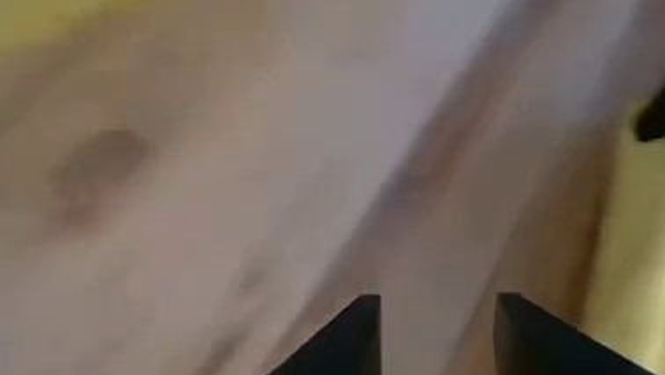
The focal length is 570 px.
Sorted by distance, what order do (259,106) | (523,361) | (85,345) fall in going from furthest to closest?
(259,106) → (85,345) → (523,361)

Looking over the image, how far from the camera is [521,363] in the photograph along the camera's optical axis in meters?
0.085

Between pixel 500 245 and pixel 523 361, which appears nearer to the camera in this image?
pixel 523 361

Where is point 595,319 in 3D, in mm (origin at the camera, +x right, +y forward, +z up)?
(89, 182, -44)

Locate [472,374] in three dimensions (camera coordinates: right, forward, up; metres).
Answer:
(0.042, 0.166, -0.056)

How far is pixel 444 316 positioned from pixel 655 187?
9.8 centimetres

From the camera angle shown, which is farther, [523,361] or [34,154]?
[34,154]

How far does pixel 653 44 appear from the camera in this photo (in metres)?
0.234

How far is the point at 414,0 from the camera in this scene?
210 millimetres

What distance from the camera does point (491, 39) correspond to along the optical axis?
212 millimetres

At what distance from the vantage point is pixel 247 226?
0.546 ft

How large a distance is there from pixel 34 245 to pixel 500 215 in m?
0.137

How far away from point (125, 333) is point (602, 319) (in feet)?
0.484

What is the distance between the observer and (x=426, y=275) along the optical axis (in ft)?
0.570

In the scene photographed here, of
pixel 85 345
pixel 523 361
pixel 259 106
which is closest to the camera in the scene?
pixel 523 361

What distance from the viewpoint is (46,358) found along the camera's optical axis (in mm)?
143

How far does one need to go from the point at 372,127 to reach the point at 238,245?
0.058 metres

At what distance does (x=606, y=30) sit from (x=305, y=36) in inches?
5.03

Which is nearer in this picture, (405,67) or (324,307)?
(324,307)

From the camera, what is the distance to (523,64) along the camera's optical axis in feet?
0.697

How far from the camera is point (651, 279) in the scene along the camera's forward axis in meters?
0.189

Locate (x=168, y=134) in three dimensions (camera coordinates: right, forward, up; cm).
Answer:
(-4.7, 17.0, 1.5)

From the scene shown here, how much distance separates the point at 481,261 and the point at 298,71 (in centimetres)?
8.5
